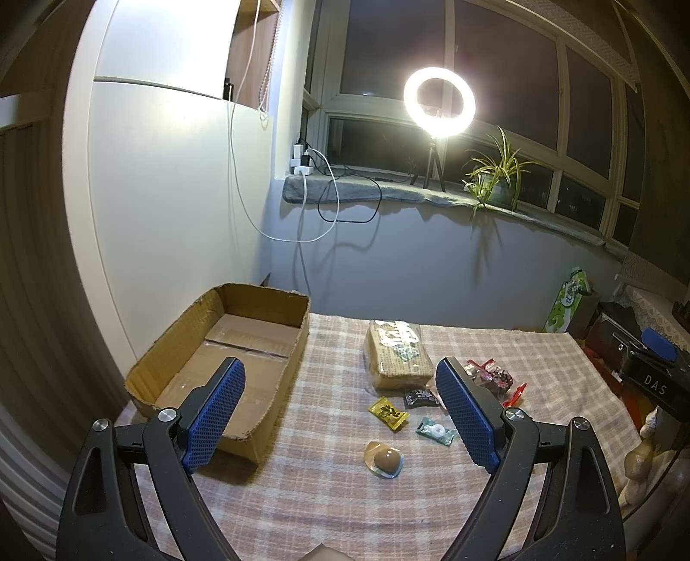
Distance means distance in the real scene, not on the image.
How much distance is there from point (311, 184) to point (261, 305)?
466 millimetres

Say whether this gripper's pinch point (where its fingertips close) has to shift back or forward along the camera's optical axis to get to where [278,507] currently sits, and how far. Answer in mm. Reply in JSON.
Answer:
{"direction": "forward", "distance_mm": 49}

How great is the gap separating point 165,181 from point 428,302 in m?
0.844

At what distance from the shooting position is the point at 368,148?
1377 mm

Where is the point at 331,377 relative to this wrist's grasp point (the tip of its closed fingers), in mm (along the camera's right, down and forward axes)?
(-11, 89, 217)

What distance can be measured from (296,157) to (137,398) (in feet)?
2.961

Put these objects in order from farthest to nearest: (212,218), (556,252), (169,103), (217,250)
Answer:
(556,252)
(217,250)
(212,218)
(169,103)

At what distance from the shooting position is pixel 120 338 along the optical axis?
0.245 metres

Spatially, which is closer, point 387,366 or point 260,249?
point 387,366

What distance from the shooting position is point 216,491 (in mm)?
181

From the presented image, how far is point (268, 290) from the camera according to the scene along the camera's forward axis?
0.419 metres

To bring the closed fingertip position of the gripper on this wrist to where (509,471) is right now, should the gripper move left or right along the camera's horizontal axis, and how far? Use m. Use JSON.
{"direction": "right", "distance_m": 0.045}

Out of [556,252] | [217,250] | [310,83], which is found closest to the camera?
[217,250]

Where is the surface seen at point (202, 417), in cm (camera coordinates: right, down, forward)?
(-4.5, 4.3, 7.2)

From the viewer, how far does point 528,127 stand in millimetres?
1146

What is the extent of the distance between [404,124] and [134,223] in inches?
56.98

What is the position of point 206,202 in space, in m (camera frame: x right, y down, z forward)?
(-0.249, -0.158, 0.436)

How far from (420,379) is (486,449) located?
0.276 meters

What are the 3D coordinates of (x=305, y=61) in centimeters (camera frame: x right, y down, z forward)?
(-13.6, -90.0, 77.5)

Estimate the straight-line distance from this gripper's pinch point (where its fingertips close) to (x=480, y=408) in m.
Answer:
0.074

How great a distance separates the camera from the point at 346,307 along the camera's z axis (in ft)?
3.070

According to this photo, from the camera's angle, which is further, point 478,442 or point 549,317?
point 549,317

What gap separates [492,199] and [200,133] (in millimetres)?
823

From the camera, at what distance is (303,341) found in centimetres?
36.8

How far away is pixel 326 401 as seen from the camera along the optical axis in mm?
310

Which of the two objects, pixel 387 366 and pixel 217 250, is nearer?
pixel 387 366

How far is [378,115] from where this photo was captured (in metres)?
1.242
